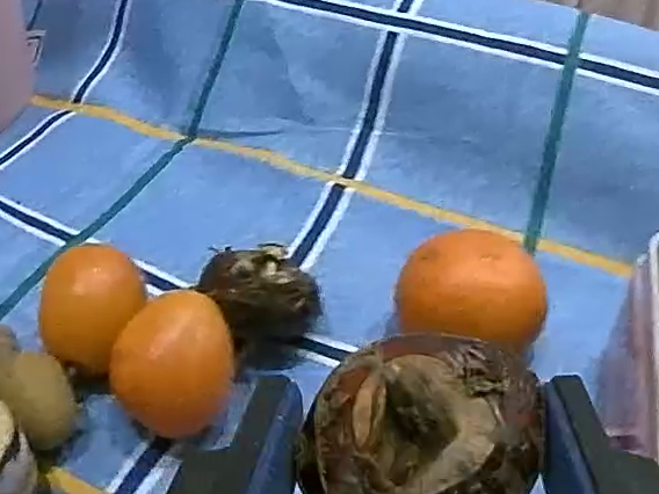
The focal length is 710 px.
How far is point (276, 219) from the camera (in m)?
0.270
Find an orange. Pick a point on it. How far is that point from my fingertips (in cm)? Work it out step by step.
Where the fingertips would meet: at (419, 407), depth ≈ 12.9 cm
Orange: at (473, 283), depth ≈ 20.8 cm
Forward = object depth − fingertip depth = 20.8 − 12.9 = 7.9 cm
Right of the fingertips ≈ 1.7 cm
Down from the fingertips ≈ -1.5 cm
Total distance = √(forward² + right² + down²) = √(7.9² + 1.7² + (-1.5)²) = 8.2 cm
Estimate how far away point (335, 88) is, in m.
0.303
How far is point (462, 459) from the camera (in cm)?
9.9
